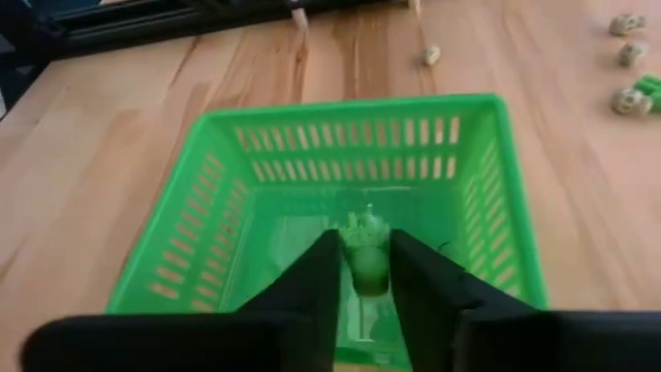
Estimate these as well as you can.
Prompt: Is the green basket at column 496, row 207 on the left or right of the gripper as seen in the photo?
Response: right

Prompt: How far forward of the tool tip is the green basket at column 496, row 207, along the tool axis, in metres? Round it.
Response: 0.03

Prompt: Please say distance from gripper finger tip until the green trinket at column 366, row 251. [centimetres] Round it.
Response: 1

